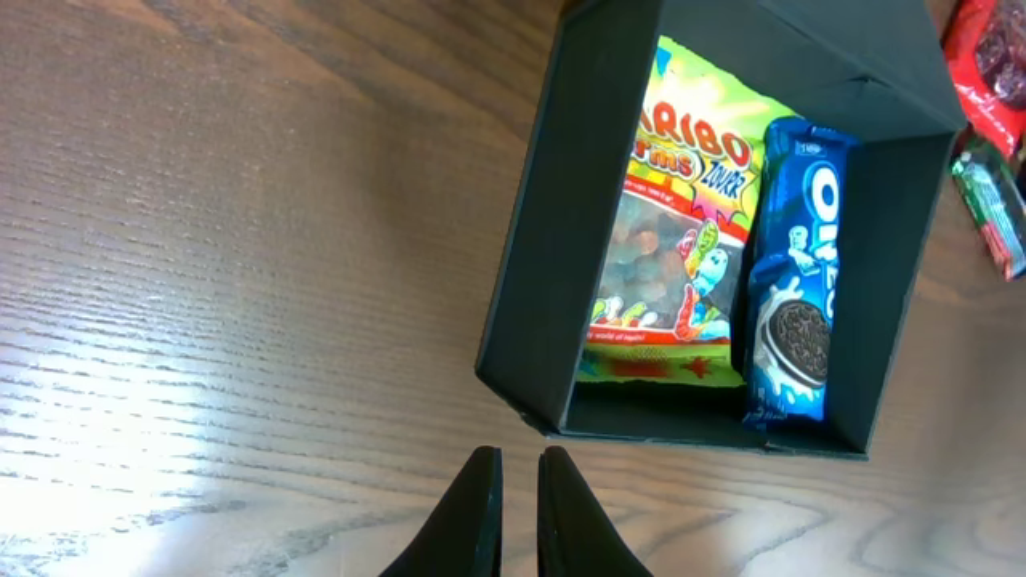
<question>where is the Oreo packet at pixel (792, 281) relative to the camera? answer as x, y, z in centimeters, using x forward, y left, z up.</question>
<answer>[28.5, -15.1, 0.4]</answer>
